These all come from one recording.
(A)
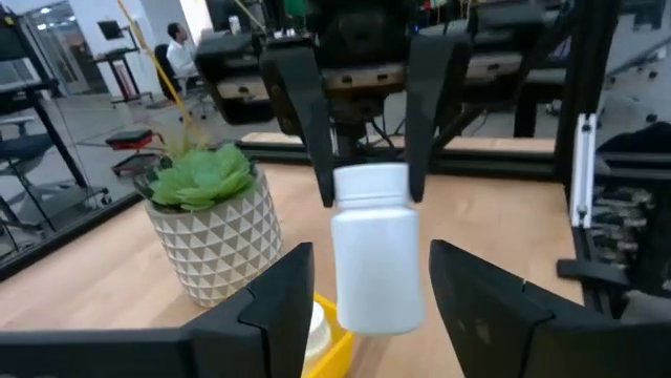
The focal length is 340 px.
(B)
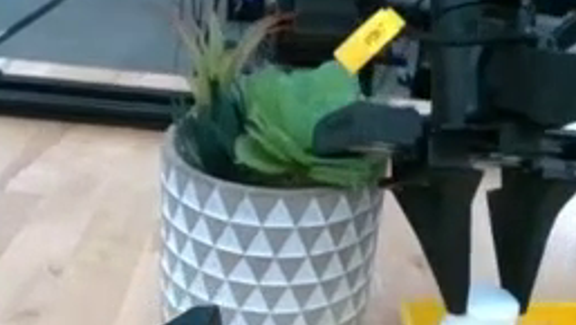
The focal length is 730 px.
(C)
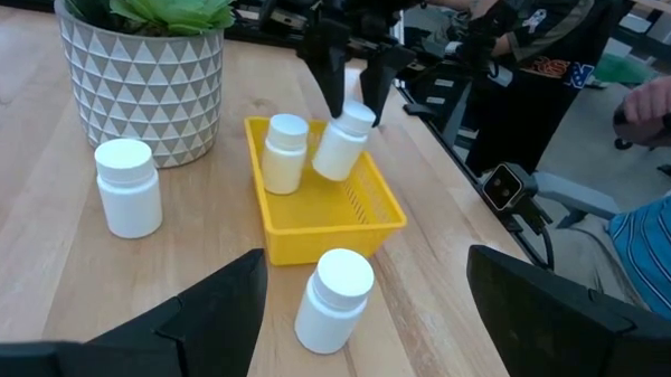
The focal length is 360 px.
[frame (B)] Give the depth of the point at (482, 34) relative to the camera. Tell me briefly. Maybe 1.2 ft.
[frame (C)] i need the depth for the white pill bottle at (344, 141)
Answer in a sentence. It's 1.1 ft away.
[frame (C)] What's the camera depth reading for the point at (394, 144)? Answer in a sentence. The point at (394, 144) sits about 1.6 ft away.
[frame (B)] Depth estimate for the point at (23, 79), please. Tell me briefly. Depth: 2.7 ft.
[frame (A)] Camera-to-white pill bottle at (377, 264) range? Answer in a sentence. The camera is 0.5 ft from the white pill bottle at (377, 264).
